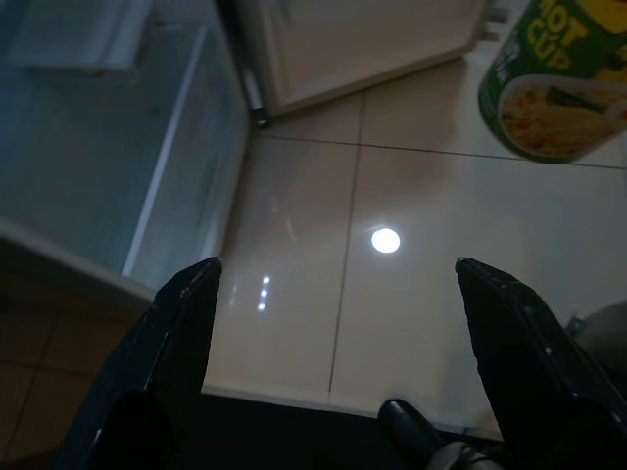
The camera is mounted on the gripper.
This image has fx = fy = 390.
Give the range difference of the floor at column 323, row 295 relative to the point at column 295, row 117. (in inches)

-5 inches

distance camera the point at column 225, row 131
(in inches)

28 inches

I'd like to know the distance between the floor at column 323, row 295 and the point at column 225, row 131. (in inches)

14 inches

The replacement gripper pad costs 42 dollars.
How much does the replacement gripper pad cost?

The replacement gripper pad costs 42 dollars.

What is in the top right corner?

It is a green and yellow instant noodle cup.

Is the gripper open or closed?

The gripper is open.

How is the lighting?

Dim, with bright reflections.

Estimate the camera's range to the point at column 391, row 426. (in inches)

27 inches

